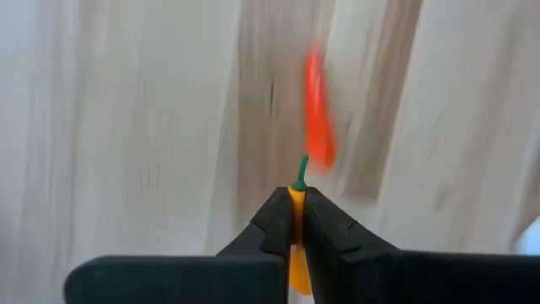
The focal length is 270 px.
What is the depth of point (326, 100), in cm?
13.5
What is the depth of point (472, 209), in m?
0.15
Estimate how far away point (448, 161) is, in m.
0.15
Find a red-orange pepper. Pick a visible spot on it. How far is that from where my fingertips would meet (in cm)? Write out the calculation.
Where the fingertips would meet: at (297, 202), depth ≈ 11.0 cm
Red-orange pepper: at (319, 136), depth ≈ 13.6 cm
Forward = object depth − fingertip depth = 13.6 − 11.0 = 2.6 cm
Right of the fingertips ≈ 1.4 cm
Down from the fingertips ≈ -2.8 cm
Total distance = √(forward² + right² + down²) = √(2.6² + 1.4² + (-2.8)²) = 4.1 cm
